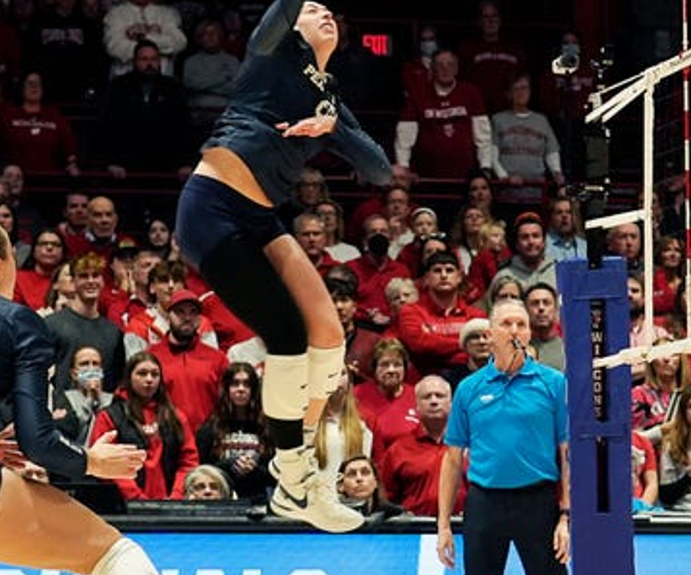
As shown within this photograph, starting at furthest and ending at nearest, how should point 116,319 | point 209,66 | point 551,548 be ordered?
1. point 209,66
2. point 116,319
3. point 551,548

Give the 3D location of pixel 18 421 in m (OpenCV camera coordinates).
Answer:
(-1.14, 0.47, 7.57)

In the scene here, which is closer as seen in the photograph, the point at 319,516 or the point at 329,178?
the point at 319,516

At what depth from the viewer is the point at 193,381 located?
1292cm

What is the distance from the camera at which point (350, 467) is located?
11660 millimetres

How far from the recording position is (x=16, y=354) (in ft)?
25.5

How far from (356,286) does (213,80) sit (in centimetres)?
407

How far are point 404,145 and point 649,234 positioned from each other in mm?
7671

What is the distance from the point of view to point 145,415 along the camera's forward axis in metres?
12.2

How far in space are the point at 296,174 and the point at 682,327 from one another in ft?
18.4

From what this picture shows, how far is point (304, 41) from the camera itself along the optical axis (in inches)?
339

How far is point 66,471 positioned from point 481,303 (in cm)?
691

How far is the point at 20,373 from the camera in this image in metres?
7.70

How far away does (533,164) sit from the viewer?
1718 centimetres

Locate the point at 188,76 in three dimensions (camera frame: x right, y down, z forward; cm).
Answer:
(-124, -167, 1711)

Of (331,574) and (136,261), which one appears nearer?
(331,574)

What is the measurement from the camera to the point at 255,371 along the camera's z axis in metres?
12.4

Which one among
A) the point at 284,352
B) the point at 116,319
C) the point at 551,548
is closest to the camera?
the point at 284,352

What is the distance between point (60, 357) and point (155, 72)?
14.9ft

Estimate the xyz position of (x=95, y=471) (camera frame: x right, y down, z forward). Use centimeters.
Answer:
(-88, 65, 765)

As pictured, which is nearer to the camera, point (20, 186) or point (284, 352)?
point (284, 352)

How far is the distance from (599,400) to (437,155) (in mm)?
7079

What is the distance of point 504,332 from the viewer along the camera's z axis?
1106 centimetres
